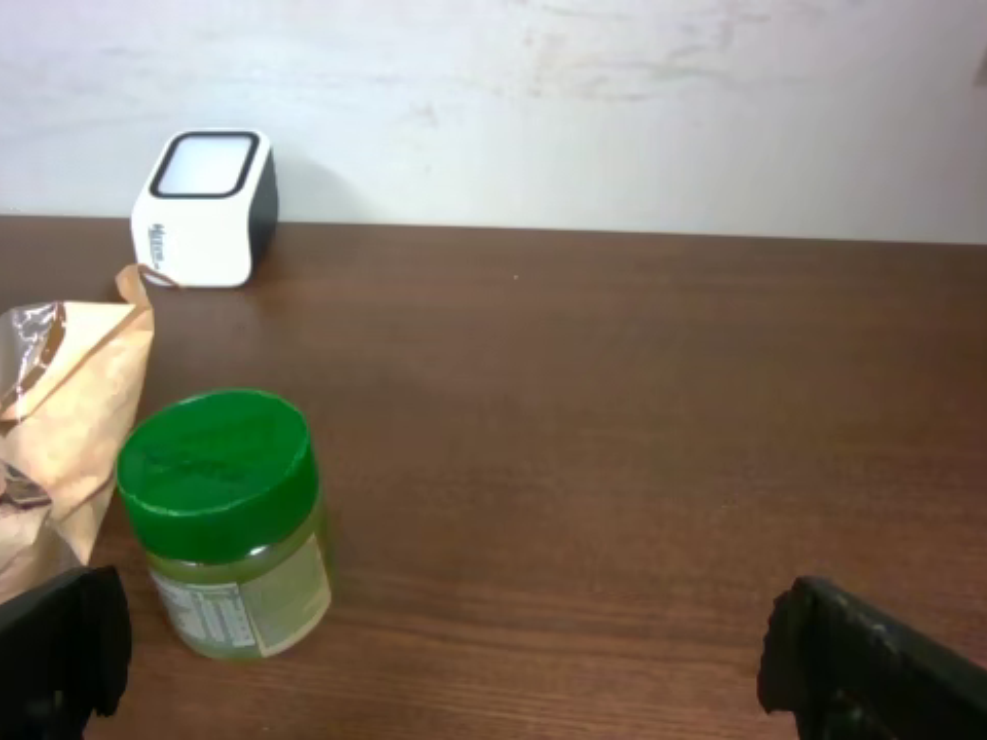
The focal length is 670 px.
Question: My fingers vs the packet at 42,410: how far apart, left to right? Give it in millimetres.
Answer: 160 mm left

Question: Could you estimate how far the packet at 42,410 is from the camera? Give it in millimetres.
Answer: ~267 mm

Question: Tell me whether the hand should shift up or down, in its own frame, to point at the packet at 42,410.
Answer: down

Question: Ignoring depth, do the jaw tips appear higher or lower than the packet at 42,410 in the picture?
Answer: lower

